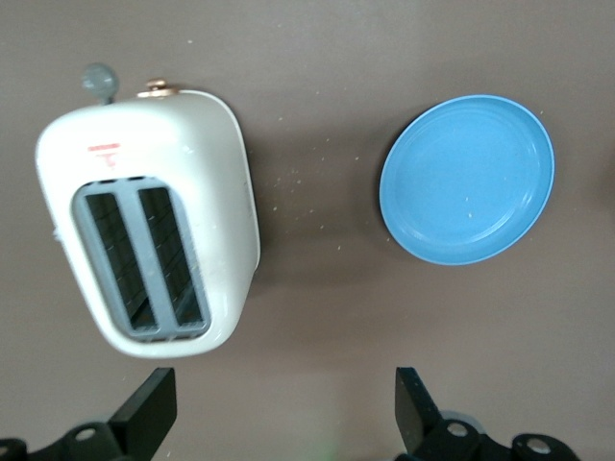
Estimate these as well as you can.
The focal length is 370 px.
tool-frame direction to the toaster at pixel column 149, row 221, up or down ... Up.
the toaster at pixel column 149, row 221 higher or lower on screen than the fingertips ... Higher.
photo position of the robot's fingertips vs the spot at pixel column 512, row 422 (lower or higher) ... Higher.
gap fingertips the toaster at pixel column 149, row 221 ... 20 cm.
